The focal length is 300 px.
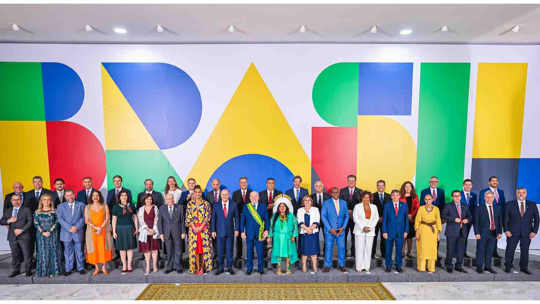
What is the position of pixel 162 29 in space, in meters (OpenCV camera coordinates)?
(-1.89, -2.16, 5.36)

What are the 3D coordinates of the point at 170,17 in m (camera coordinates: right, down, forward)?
(-1.60, -2.16, 4.89)

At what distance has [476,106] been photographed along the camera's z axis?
20.4 ft

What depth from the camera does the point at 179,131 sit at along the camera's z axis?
20.6 feet

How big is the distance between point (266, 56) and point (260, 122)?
1336 millimetres

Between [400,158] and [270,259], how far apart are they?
3.36 m

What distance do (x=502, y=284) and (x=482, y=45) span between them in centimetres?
449

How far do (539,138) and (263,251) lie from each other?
20.0 ft

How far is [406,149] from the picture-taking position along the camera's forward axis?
632 centimetres

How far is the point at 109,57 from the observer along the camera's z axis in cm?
615

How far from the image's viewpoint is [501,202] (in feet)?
17.7

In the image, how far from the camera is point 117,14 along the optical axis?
15.5 feet

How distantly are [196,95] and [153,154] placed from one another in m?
1.53

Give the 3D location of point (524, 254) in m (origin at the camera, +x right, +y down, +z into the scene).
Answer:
(4.28, 1.71, 5.11)

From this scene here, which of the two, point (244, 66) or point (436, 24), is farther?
point (244, 66)

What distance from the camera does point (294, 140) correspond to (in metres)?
6.32

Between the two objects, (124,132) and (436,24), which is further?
(124,132)

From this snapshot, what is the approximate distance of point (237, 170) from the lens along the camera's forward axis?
6387mm

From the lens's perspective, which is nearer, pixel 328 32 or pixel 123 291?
pixel 123 291

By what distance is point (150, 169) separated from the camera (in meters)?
6.32

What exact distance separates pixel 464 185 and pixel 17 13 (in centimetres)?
783
